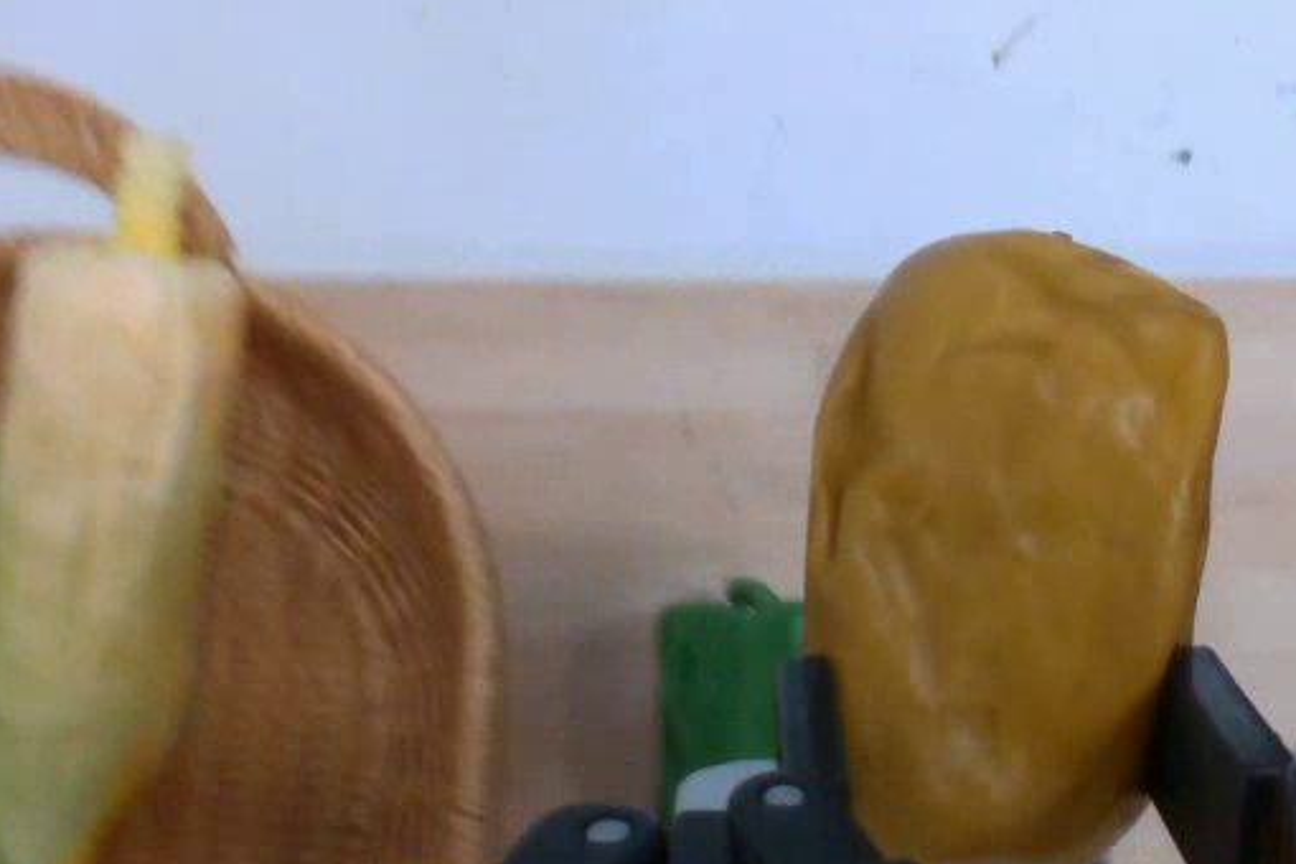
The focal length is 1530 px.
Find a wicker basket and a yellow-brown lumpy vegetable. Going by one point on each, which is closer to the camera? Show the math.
Wicker basket: pixel (308, 834), depth: about 43.2 cm
Yellow-brown lumpy vegetable: pixel (1020, 410), depth: about 18.7 cm
Compare the depths: 18.7 < 43.2
Answer: yellow-brown lumpy vegetable
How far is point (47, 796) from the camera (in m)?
0.394
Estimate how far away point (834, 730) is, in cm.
17.3
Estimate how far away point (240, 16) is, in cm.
50.9
